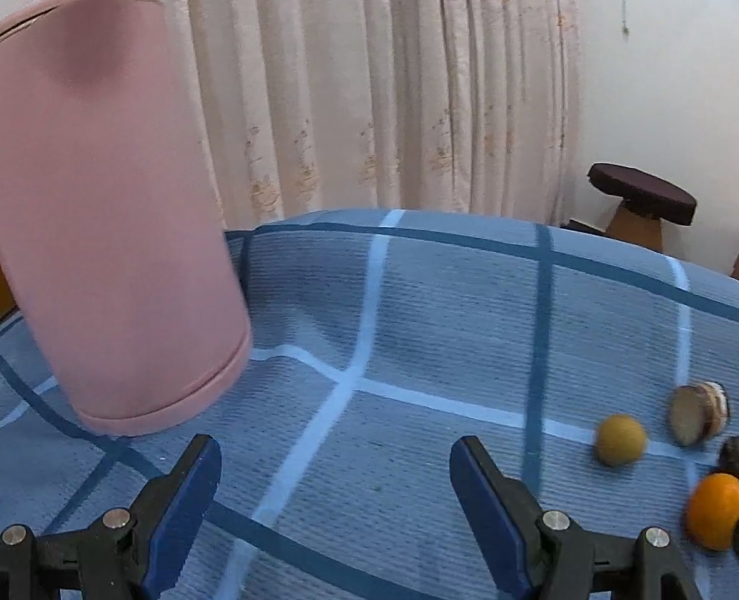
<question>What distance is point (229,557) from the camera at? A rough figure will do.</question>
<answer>Roughly 12 cm</answer>
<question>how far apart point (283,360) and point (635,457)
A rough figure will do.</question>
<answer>Roughly 20 cm</answer>
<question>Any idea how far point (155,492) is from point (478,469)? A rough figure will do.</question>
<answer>Roughly 8 cm</answer>
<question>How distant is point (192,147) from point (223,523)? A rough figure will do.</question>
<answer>Roughly 18 cm</answer>
